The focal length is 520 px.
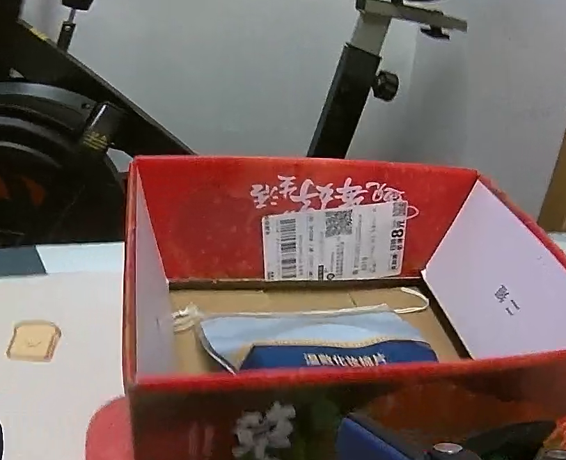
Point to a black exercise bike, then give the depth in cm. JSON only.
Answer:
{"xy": [65, 106], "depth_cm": 75.3}

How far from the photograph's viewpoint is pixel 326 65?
44.11 inches

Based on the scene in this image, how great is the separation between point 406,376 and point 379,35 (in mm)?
728

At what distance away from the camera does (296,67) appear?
3.636 ft

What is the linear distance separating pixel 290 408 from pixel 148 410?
61 mm

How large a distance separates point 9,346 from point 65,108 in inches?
19.85

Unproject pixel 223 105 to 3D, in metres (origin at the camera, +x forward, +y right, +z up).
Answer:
(1.115, -0.123, 0.274)

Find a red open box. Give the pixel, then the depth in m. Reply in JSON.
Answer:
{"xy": [374, 382], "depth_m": 0.221}

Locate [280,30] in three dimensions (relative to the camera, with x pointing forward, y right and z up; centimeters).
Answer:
(106.2, 1.1, 42.7)

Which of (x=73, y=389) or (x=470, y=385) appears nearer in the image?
(x=470, y=385)

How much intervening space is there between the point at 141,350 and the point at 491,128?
0.839 m

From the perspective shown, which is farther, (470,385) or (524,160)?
(524,160)

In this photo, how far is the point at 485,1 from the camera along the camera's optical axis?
85.7 centimetres

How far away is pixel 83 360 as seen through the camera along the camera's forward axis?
36.2 centimetres

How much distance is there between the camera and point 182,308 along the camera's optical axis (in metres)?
0.415

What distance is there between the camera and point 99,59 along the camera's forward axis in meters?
1.002

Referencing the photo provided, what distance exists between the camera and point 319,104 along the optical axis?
1158mm

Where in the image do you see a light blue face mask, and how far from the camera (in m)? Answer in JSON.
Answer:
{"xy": [311, 330], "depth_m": 0.355}

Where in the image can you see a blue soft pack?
[337, 355]

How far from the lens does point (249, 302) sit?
0.437 m

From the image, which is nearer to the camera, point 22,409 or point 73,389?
point 22,409
